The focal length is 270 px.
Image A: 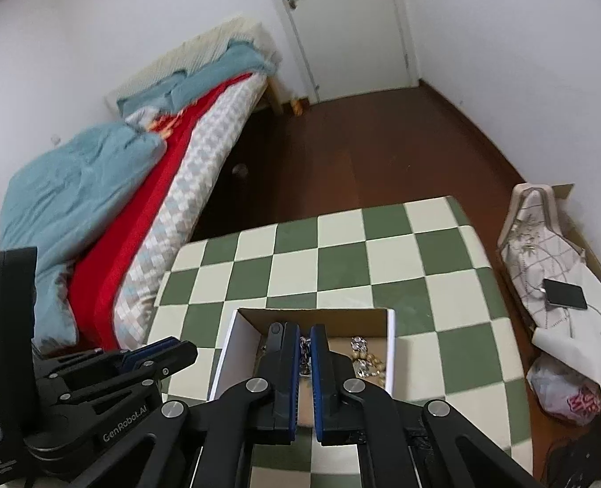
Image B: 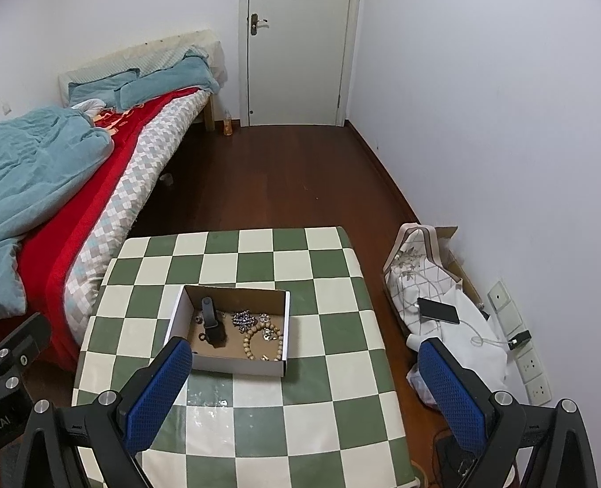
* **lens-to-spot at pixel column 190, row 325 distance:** 44.0 cm
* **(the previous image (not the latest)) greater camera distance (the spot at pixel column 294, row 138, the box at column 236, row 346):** The spot at pixel column 294, row 138
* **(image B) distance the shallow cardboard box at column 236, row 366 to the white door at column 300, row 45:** 229.4 cm
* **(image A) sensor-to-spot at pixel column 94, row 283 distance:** 48.6 cm
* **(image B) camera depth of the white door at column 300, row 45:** 178.6 cm
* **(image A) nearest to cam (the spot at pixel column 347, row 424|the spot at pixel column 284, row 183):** The spot at pixel column 347, row 424
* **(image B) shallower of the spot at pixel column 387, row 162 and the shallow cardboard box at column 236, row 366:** The shallow cardboard box at column 236, row 366
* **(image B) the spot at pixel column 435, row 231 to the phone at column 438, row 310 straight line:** 27.6 cm
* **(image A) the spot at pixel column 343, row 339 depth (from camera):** 31.8 cm
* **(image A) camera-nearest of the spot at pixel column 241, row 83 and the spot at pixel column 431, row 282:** The spot at pixel column 431, row 282
